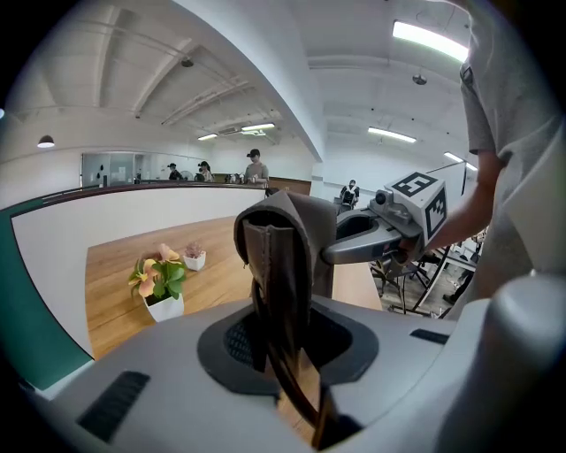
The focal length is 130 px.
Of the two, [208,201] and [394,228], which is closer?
[394,228]

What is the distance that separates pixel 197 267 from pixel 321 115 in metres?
4.23

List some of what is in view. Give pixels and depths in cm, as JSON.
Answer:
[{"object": "brown strap", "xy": [281, 265], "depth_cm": 7.2}]

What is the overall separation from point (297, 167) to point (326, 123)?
6.220 feet

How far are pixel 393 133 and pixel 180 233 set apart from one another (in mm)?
4371

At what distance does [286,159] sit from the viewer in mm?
4942

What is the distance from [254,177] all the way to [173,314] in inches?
99.44

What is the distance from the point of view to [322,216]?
14.7 cm

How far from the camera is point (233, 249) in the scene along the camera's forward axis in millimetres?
543

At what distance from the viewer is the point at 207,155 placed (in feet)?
18.65

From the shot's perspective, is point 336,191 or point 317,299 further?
point 336,191

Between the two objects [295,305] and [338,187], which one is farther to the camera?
[338,187]

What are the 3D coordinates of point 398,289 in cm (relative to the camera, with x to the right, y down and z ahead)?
(168.1, 92.2, 147.8)

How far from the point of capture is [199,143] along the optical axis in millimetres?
5432

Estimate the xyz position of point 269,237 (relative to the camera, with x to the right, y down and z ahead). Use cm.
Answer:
(-0.8, 0.6, 7.6)

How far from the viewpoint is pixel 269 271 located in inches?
2.81

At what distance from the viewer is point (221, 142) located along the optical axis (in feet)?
17.93

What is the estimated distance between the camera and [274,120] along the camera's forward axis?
3872 millimetres
